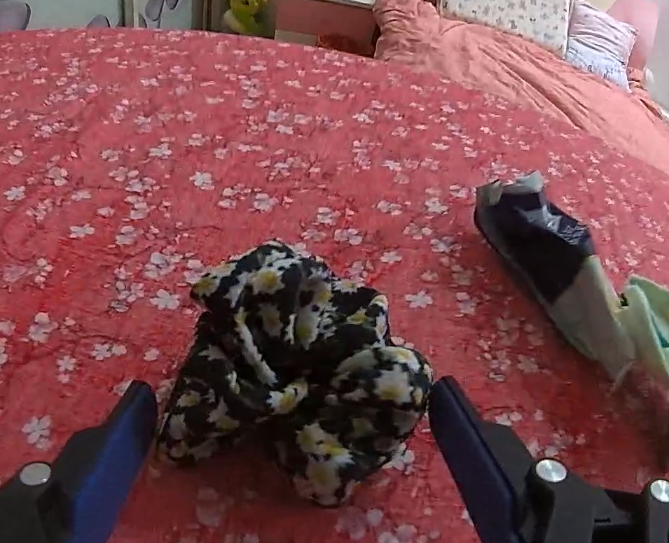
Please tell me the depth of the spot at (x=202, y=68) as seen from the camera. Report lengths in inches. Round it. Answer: 11
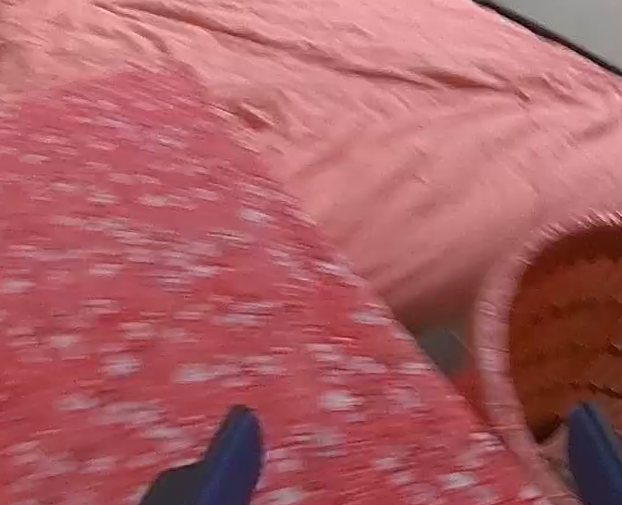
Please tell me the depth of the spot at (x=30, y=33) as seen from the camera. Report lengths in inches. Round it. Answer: 48
